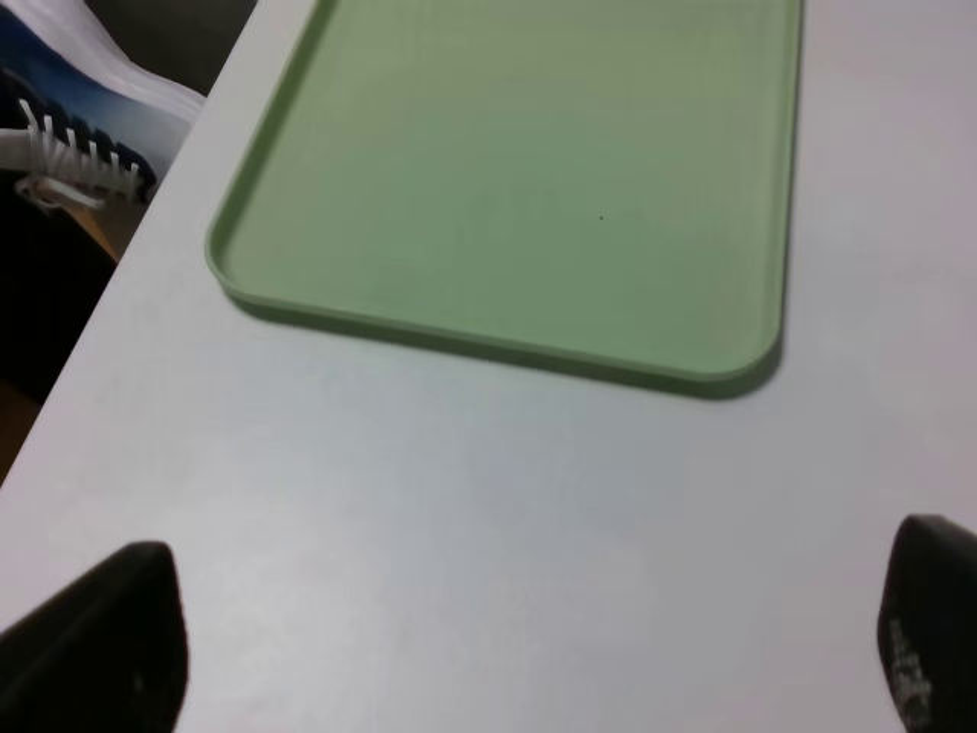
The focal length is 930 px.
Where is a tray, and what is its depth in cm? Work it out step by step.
Location: (535, 182)
Edges: (244, 159), (789, 193)
Size in the image = √((789 - 244)² + (193 - 159)²) = 546 px
Real size ≈ 26.1 cm
Distance from the camera = focal length × real size / size in the image = 930 × 26.1 / 546 = 44.5 cm
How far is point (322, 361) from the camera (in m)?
0.399
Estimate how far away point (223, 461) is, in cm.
37.4
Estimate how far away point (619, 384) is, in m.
0.394
